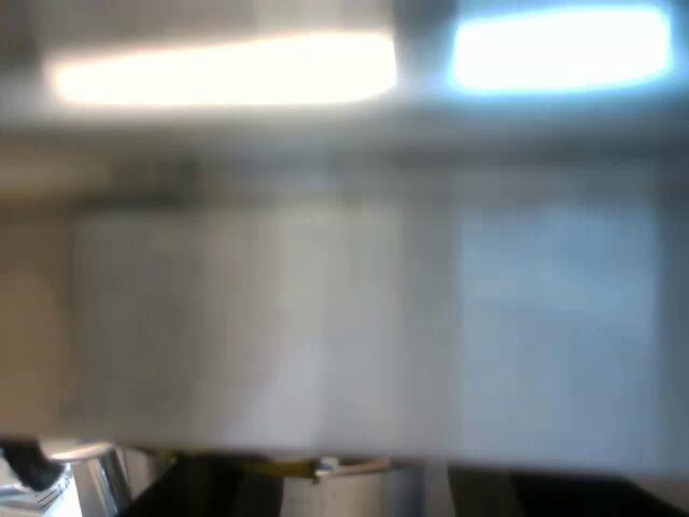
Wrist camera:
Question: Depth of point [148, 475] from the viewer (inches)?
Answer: Roughly 7.7in

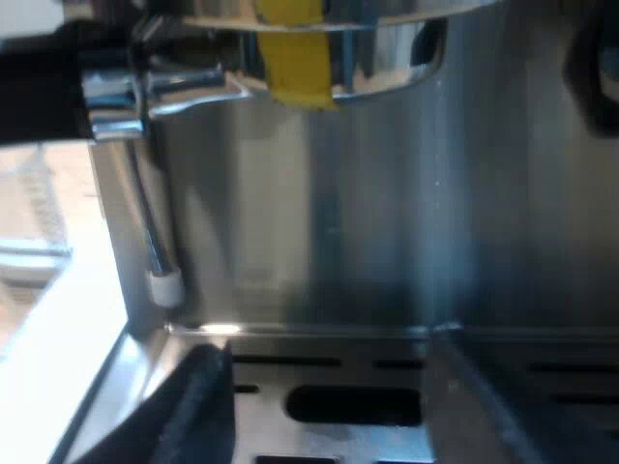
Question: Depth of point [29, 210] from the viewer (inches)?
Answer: Roughly 11.9in

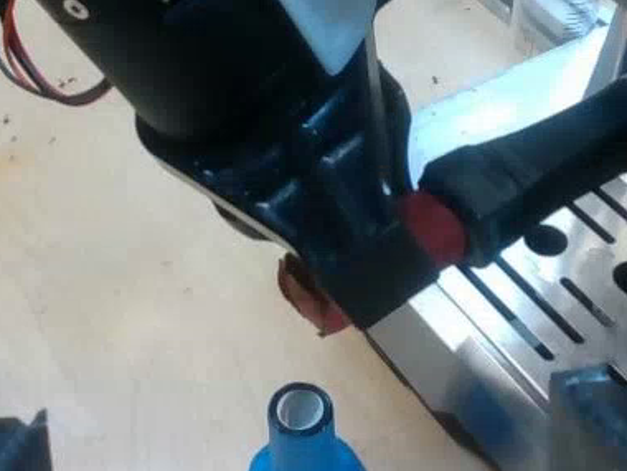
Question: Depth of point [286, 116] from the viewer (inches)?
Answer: Roughly 8.4in

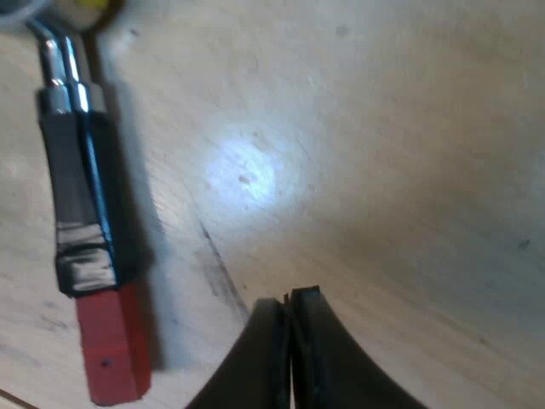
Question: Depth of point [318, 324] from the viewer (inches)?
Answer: Roughly 3.8in

